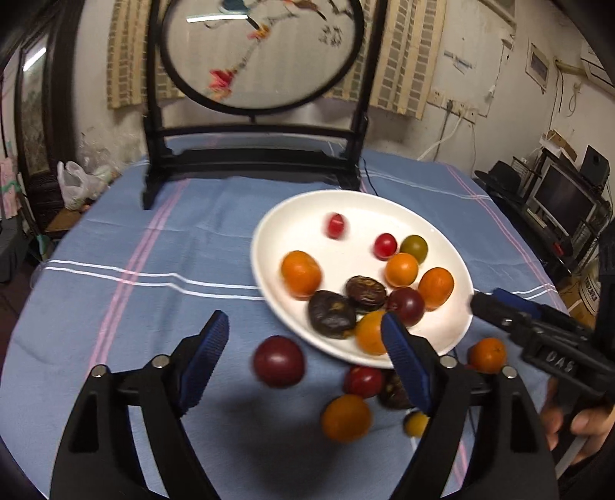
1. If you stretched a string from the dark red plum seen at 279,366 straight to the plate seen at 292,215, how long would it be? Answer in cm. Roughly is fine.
Estimated: 19 cm.
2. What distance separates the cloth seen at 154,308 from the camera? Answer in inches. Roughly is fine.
Approximately 8 in.
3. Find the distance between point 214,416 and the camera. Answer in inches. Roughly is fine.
It's about 6 in away.
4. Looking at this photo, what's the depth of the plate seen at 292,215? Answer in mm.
Approximately 295 mm.
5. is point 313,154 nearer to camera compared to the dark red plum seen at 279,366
no
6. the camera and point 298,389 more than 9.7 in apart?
no
